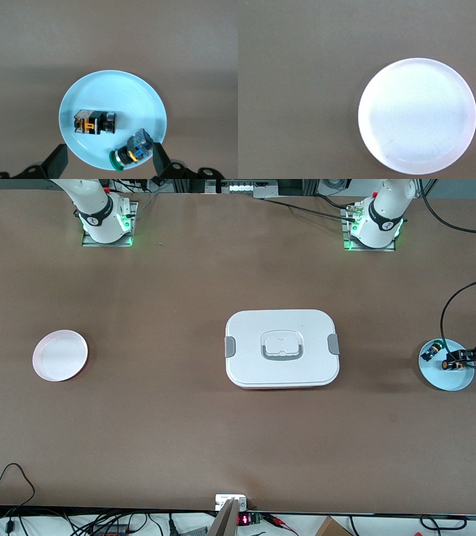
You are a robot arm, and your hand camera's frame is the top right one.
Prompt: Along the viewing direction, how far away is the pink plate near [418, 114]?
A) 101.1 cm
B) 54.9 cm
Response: B)

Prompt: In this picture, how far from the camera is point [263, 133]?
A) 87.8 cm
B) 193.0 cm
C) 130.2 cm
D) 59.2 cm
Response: D)

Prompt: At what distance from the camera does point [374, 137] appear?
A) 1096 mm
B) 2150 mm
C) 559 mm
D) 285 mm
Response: C)

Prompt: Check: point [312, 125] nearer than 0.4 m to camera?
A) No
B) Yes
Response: A)

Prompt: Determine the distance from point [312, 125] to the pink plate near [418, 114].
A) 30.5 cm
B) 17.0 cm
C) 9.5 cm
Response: B)

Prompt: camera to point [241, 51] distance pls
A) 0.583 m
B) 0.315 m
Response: A)

